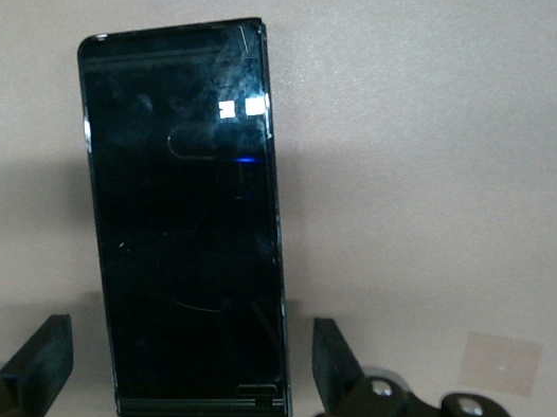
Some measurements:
in-plane offset from the gripper's centerline to the phone near (x=176, y=95) - Left: 0.005 meters, up: 0.089 meters
camera range to the phone near (x=176, y=95) - 0.138 meters
